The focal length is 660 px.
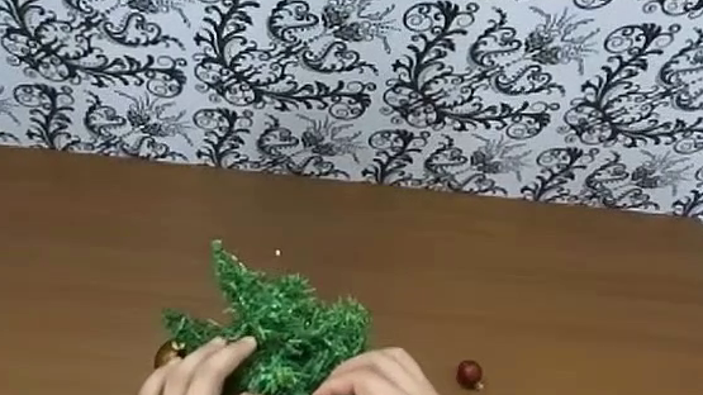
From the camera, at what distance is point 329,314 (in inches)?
21.51

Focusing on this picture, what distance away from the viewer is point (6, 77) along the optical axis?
829 millimetres

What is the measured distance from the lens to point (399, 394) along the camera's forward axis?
0.458 m

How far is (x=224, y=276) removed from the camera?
1.565 ft

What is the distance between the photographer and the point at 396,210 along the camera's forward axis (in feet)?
3.141

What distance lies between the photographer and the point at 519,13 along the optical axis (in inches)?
30.10

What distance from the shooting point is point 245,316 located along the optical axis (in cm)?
48.2
